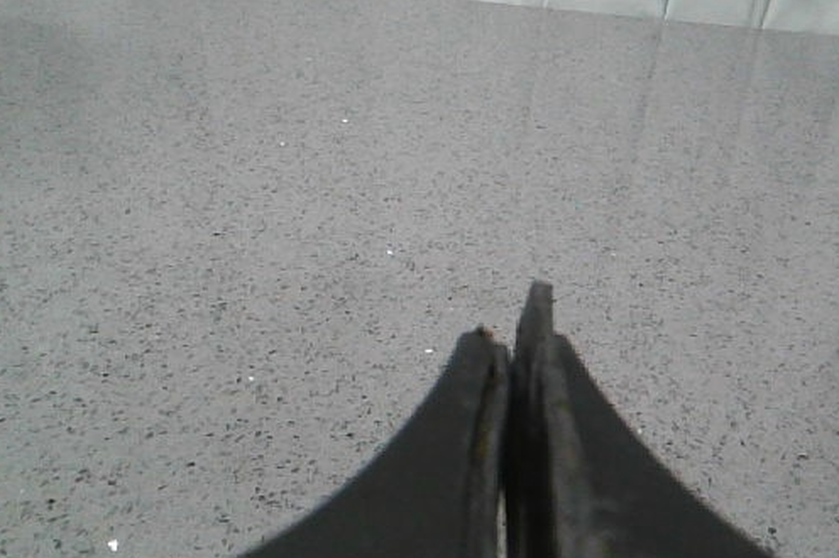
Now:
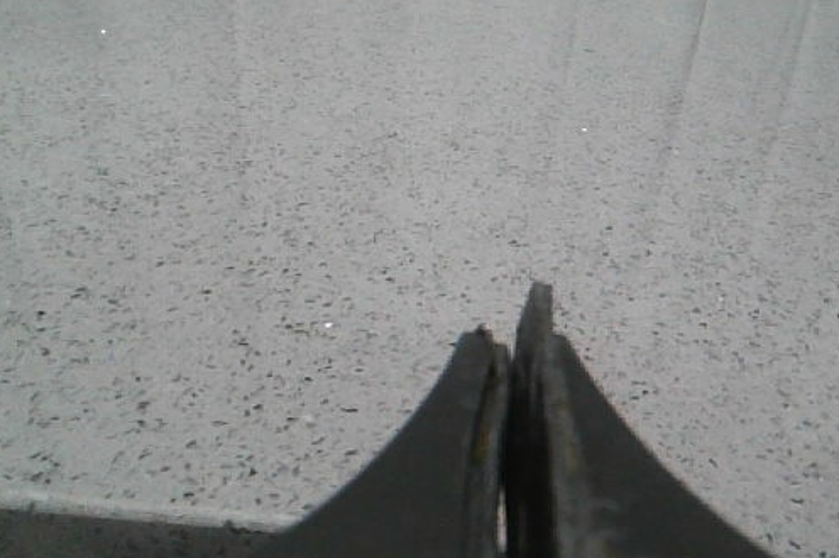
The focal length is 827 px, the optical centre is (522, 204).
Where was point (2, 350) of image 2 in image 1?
[24, 547]
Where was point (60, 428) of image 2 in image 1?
out of view
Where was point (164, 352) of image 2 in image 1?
[159, 538]
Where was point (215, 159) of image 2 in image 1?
[194, 304]
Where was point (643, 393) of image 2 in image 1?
hidden
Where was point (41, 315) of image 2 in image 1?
[53, 505]
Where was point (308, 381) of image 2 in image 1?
hidden
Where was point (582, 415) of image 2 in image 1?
on the gripper
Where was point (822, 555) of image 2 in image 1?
out of view
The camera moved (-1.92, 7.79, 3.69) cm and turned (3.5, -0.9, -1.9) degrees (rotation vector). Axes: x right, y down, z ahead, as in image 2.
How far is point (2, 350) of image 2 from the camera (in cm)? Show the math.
Match in image 1: (24, 547)
Lens distortion: small
With the camera's turn undone = (24, 547) rotated by (-3.5, 0.9, 1.9) degrees = (16, 587)
Parallax in y = 587 − 350 = 237 px
Pixels from centre = 587 − 204 = 383 px
Depth = (focal length × move down − pixels from centre × move ahead) / parallax = (827 × 7.79 − 383 × 3.69) / 237 = (6442.33 − 1413.27) / 237 = 5029.06 / 237 = 21.2 cm
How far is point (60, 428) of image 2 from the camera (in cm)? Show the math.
Match in image 1: out of view, so can't triangulate
Depth ≈ 19.4 cm
